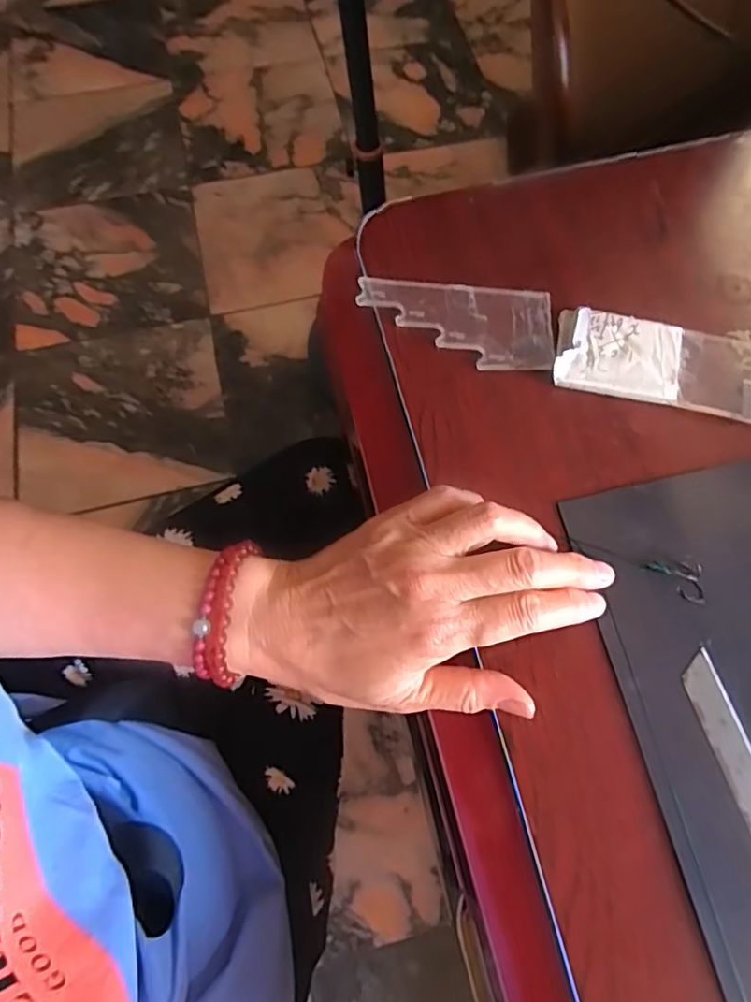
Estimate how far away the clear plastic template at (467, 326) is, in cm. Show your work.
Opposite edges: (356, 304), (552, 321)
Actual size ≈ 12.3 cm
Apparent size = √((552 − 356)² + (321 − 304)²) = 197 px
Focal length ≈ 600 px
Depth = focal length × actual size / apparent size = 600 × 12.3 / 197 = 37.5 cm
